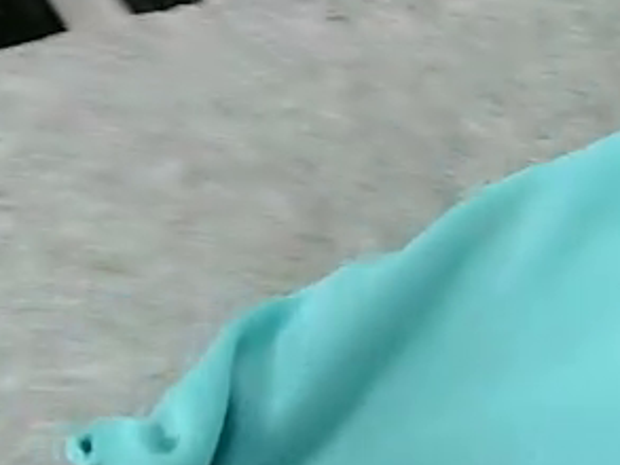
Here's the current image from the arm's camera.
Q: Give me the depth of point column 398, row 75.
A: about 346 mm
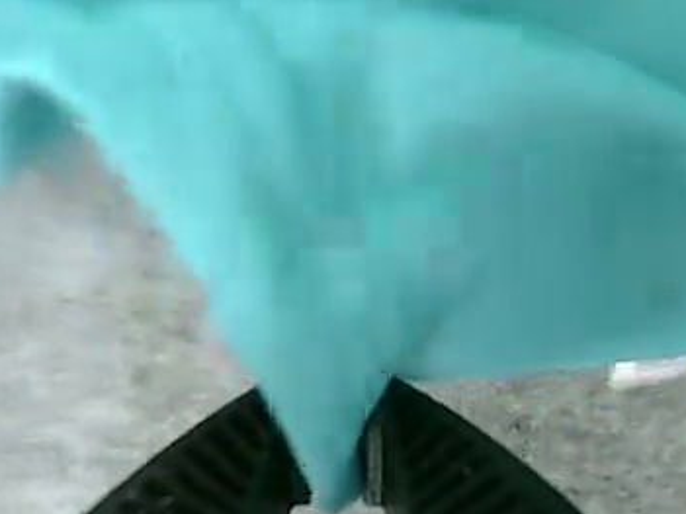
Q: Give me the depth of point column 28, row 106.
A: about 123 mm
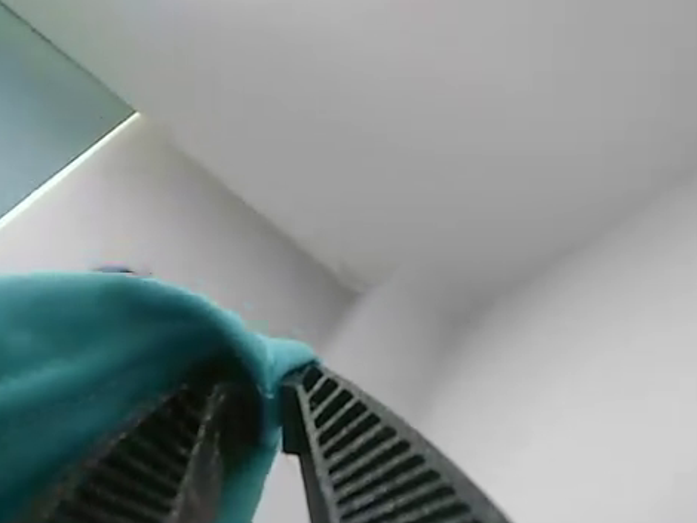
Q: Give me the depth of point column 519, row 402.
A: about 927 mm
